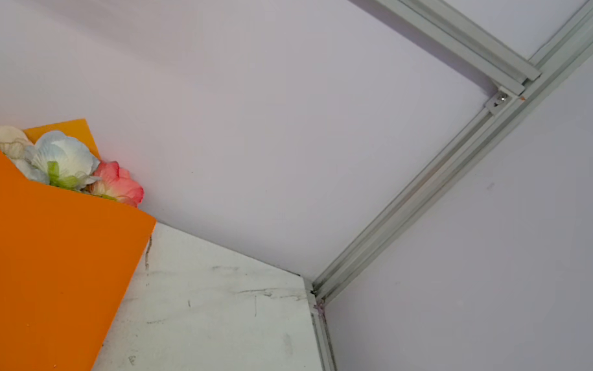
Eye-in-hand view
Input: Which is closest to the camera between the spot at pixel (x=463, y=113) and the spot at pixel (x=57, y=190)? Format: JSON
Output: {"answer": "spot at pixel (x=57, y=190)"}
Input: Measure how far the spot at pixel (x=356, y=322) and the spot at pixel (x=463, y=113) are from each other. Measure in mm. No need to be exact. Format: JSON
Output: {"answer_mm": 315}
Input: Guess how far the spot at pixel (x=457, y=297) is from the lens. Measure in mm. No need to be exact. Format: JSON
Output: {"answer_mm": 590}
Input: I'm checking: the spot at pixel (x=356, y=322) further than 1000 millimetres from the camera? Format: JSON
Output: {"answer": false}
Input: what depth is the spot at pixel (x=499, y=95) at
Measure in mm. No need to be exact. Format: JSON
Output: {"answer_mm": 613}
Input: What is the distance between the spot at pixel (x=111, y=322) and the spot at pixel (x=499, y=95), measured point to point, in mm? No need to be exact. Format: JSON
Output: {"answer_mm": 522}
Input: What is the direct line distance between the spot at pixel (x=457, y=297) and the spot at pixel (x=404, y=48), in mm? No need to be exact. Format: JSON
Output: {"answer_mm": 287}
